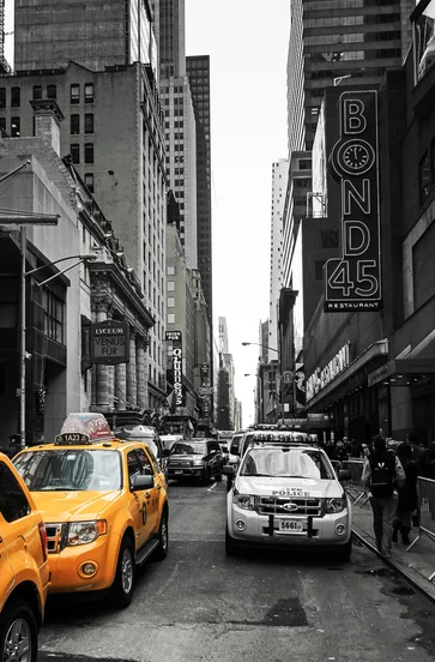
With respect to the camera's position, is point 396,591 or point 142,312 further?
point 142,312

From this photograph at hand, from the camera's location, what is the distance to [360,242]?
3497cm

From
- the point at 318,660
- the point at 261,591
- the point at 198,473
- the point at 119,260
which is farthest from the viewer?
the point at 119,260

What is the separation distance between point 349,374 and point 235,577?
104 ft

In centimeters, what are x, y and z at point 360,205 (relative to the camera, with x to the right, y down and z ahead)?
(645, -566, 3504)

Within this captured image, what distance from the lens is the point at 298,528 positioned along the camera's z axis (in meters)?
10.9

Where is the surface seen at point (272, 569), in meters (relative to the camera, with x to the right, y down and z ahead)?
(0.76, 3.29, 10.79)

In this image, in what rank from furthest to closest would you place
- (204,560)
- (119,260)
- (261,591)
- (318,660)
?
(119,260)
(204,560)
(261,591)
(318,660)

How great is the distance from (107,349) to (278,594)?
39.8m

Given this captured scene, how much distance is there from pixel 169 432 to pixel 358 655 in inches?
2451

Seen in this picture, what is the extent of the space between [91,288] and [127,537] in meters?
47.9

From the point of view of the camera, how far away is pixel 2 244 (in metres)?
32.0

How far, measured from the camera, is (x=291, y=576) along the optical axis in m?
10.3

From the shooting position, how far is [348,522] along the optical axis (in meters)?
11.1

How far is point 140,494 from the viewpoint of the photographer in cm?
978

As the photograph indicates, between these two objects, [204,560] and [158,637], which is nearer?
[158,637]

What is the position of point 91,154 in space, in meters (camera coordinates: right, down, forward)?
(-12.91, -18.14, 79.44)

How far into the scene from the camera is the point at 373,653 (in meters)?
6.72

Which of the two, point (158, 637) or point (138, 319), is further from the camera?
point (138, 319)

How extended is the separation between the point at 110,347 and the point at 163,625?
41055 millimetres

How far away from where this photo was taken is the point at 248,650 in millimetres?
6734

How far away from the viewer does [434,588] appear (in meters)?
9.35

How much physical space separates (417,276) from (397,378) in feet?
16.7
